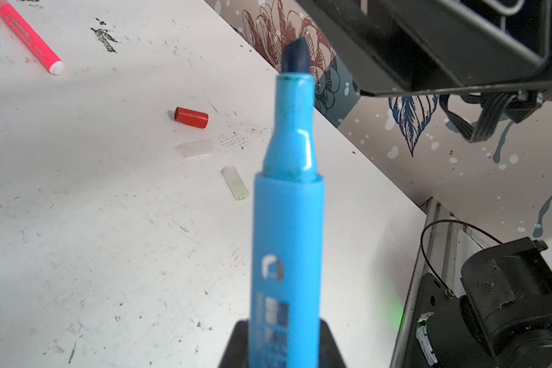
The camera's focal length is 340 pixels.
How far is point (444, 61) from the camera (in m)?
0.095
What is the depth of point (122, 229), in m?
0.289
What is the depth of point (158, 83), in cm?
44.4
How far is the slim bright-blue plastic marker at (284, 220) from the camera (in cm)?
6.5
